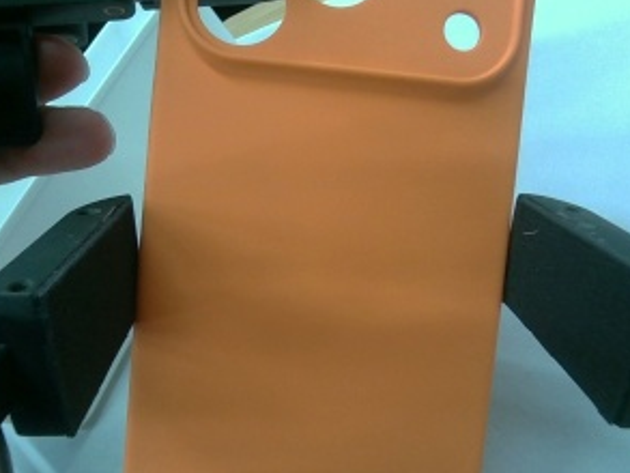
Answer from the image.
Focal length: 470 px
Q1. Any case in view? True or false?
A1. true

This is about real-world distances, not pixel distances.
Q2. If I drew a straight line from the point at <461, 145> to the point at <59, 52>, how long would it be?
A2. 11.1cm

Q3. Looking at this photo, what's the depth of the point at <450, 104>?
A3. 9.6cm

